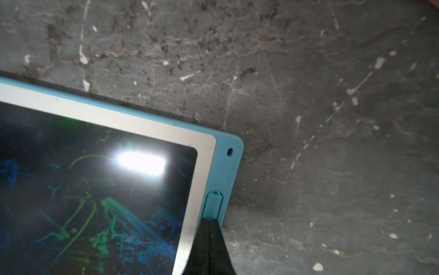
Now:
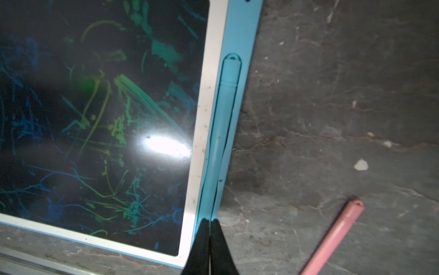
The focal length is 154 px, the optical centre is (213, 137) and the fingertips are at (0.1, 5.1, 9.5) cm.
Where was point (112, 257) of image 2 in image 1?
out of view
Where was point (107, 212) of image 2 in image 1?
out of view
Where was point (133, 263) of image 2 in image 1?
out of view
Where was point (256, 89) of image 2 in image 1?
[235, 210]
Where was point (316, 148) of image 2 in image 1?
[283, 254]
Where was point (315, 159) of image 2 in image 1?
[283, 263]
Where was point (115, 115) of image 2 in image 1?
[98, 229]
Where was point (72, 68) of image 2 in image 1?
[56, 189]
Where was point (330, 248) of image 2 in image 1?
out of view
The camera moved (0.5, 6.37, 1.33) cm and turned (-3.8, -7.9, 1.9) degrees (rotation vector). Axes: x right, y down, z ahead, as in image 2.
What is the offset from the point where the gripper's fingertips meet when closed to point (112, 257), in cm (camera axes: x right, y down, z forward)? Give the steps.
In image 1: out of view, so can't triangulate
Depth by eye: about 14.4 cm
Right of the camera: about -9.5 cm
Down from the camera: about 10.4 cm
From the fingertips = (right, down, depth) - fingertips = (-9.5, 10.4, 14.4) - (0.1, 5.1, 9.5) = (-9.6, 5.3, 4.9) cm
Between the fingers? no
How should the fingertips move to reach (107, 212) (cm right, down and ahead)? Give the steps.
In image 1: out of view, so can't triangulate
Depth by eye: about 12.4 cm
Right of the camera: about -8.6 cm
Down from the camera: about 5.6 cm
From the fingertips = (right, down, depth) - fingertips = (-8.6, 5.6, 12.4) - (0.1, 5.1, 9.5) = (-8.7, 0.5, 2.9) cm
Between the fingers? no
